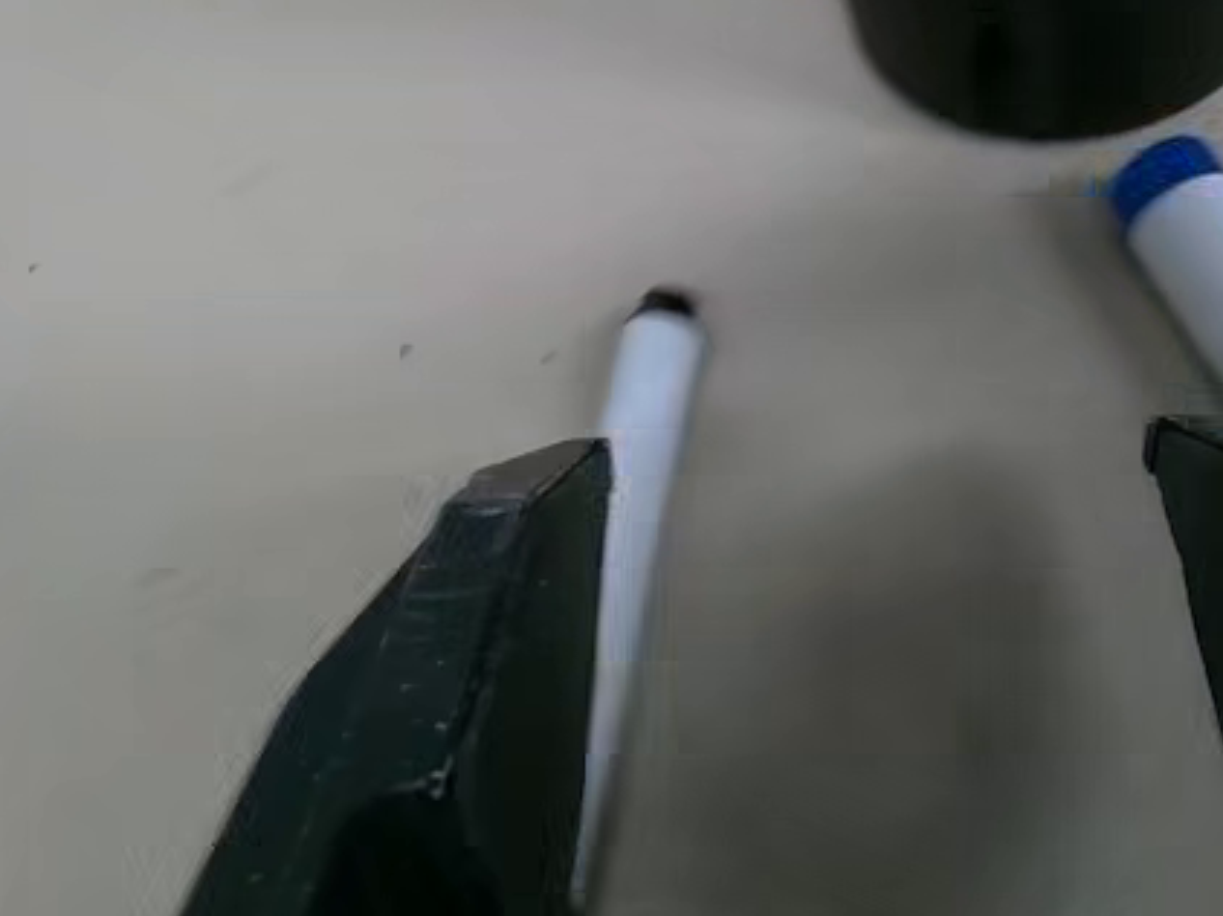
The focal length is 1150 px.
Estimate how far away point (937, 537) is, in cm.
12.1
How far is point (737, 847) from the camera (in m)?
0.108
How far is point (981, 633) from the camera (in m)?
0.115
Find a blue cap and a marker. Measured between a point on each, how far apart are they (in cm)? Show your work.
Blue cap: at (1180, 160), depth ≈ 13.3 cm
Marker: at (665, 337), depth ≈ 13.7 cm
Gap across the image ≈ 6.4 cm
Depth gap = 13.7 − 13.3 = 0.4 cm
Total distance = √(gap across the image² + depth gap²) = √(6.4² + 0.4²) = 6.4 cm
